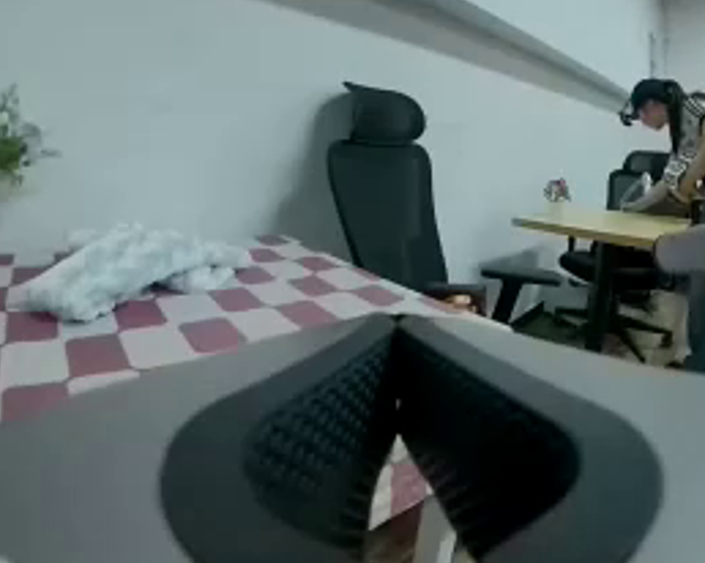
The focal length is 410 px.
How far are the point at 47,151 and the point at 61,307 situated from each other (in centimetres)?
38.9

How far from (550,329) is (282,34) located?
2.08 metres

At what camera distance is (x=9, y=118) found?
54.4cm

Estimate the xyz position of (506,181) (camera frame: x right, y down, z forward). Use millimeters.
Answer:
(707, -423, 1777)

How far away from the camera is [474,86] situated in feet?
4.72

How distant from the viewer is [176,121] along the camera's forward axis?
2.661 ft

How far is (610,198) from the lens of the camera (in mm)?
2178

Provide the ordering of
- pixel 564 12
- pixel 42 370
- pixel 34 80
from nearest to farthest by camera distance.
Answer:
pixel 42 370
pixel 34 80
pixel 564 12

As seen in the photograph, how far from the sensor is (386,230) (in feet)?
3.55

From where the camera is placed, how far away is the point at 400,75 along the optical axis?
117.4cm

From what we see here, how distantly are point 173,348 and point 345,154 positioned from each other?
0.62 meters

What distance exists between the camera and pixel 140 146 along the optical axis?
78.6 centimetres

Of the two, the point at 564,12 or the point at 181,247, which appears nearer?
the point at 181,247

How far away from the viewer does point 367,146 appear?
40.86 inches

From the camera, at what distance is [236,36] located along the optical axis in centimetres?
81.6

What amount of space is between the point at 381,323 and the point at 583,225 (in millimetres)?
1599

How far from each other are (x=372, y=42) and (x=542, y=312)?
1989 millimetres

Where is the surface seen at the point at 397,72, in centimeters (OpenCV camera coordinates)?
(13.8, -64.4, 116.6)

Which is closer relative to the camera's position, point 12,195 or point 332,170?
point 12,195

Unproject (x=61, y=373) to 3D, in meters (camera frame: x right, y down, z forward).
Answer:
(-0.296, 0.115, 0.411)

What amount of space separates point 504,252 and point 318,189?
1.14m

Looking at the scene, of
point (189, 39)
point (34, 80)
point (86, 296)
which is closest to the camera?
point (86, 296)

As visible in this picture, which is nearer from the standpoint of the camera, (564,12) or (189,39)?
(189,39)
